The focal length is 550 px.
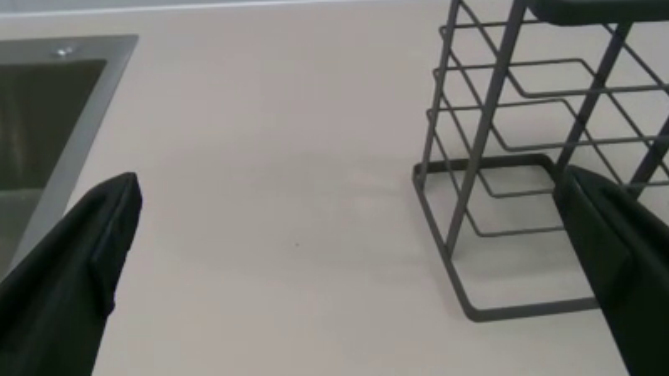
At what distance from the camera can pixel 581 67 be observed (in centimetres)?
57.9

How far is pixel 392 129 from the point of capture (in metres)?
0.491

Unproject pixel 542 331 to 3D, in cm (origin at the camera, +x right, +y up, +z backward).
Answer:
(12.6, -8.8, -32.7)

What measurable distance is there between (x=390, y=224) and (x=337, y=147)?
10.2 cm

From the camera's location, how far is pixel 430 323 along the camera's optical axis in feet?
1.083

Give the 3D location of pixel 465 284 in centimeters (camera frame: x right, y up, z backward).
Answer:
(8.5, -6.4, -35.2)

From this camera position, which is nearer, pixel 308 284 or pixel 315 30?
pixel 308 284

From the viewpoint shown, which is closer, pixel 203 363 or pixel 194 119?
pixel 203 363

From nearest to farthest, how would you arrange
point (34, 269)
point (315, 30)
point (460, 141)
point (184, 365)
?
point (34, 269) < point (184, 365) < point (460, 141) < point (315, 30)

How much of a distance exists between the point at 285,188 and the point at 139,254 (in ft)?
0.399

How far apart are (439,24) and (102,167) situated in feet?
1.406

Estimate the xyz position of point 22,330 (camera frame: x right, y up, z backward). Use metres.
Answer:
(-0.048, -0.022, -0.079)

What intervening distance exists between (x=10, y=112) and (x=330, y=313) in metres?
0.491

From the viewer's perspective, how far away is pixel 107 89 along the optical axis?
1.771 feet

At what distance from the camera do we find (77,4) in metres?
0.697

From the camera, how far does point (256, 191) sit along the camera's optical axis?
0.424 meters

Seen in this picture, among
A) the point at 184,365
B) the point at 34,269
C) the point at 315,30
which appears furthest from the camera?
the point at 315,30

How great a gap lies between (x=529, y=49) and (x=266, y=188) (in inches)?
14.12

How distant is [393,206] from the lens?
1.355 feet

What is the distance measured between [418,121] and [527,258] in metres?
0.179

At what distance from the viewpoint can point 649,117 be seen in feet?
1.661

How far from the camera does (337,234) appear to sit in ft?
1.273

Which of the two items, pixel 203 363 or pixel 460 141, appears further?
pixel 460 141
